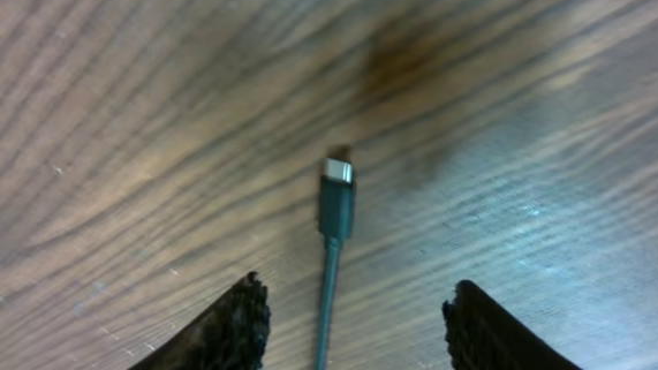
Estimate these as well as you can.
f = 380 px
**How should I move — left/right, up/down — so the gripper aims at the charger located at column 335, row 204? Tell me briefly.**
10 mm left and 6 mm up.

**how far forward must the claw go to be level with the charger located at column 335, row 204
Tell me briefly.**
Around 36 mm to go.

